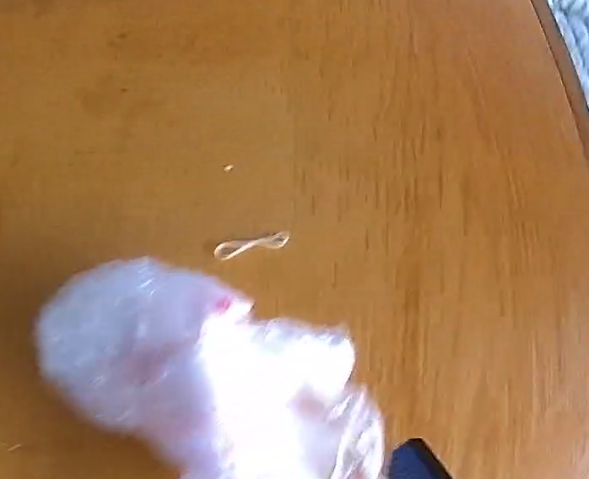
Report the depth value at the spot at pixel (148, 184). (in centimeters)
18.5 cm.
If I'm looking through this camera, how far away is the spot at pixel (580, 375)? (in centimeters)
19.7 cm.
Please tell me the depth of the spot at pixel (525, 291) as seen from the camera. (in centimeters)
20.4 cm.
